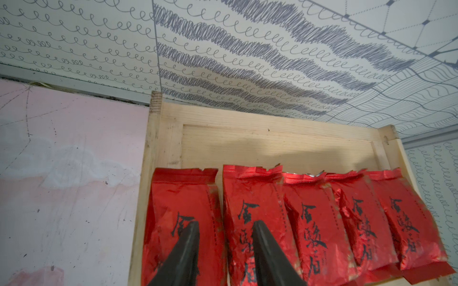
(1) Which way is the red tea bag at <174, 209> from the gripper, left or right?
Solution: left
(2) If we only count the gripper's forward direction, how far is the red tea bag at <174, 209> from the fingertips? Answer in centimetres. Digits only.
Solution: 1.0
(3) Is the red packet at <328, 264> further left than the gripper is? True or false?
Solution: False
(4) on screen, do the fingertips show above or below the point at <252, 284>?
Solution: Above
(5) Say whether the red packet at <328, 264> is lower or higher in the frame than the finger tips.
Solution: Lower
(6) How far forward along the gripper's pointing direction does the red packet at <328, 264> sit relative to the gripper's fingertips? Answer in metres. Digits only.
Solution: 0.007
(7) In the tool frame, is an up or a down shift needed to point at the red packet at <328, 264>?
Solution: down
